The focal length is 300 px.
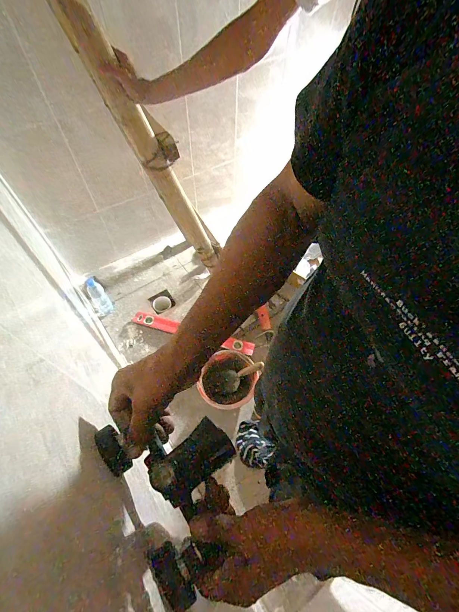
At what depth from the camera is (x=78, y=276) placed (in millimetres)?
1498

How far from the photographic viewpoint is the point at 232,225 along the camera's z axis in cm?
184.7

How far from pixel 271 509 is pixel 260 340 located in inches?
7.73

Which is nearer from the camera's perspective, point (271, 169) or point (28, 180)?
point (28, 180)

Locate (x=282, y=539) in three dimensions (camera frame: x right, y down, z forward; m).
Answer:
(0.055, 0.240, 0.306)

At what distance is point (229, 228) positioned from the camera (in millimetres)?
1845

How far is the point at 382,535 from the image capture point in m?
0.281

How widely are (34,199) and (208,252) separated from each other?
70.3cm

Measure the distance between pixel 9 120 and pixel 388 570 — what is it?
1.257 m

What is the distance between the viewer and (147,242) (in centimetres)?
163.3

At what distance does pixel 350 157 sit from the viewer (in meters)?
0.284

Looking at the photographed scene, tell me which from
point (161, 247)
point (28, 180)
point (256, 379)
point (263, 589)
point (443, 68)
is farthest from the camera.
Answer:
point (161, 247)

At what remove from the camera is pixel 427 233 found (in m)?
0.312

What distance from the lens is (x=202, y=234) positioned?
1.157 m

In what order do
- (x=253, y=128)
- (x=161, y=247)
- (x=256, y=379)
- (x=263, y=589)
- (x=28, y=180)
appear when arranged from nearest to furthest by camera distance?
(x=263, y=589) < (x=256, y=379) < (x=28, y=180) < (x=253, y=128) < (x=161, y=247)

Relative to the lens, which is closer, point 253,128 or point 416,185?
point 416,185

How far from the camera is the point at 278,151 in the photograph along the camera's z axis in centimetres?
168.3

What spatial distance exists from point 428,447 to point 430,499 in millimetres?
46

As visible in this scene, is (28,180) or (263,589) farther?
(28,180)

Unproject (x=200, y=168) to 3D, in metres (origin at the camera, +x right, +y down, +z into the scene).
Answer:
(-0.144, -0.693, 1.501)

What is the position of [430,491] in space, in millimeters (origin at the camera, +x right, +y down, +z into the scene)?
(191, 176, 283)

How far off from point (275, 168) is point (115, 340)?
4.307 ft

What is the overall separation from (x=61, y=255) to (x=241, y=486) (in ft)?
4.551
